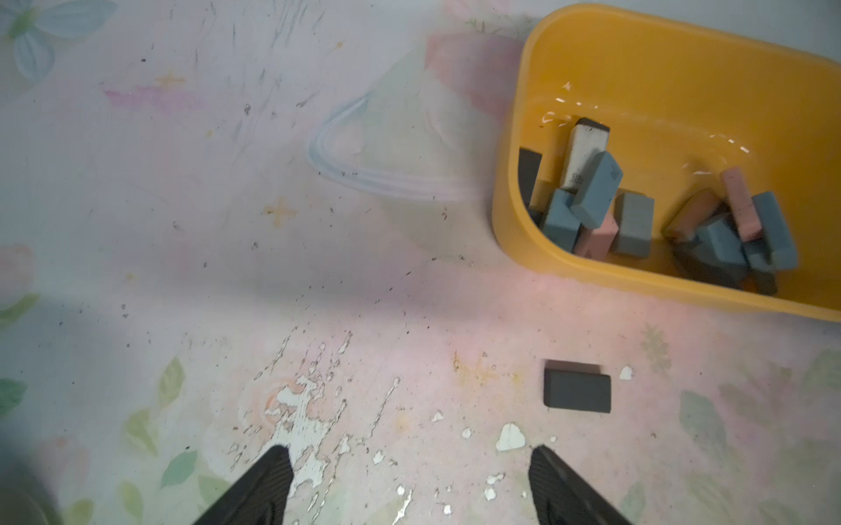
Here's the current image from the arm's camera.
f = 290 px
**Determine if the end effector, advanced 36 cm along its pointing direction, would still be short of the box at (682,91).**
no

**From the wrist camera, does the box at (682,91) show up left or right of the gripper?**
right

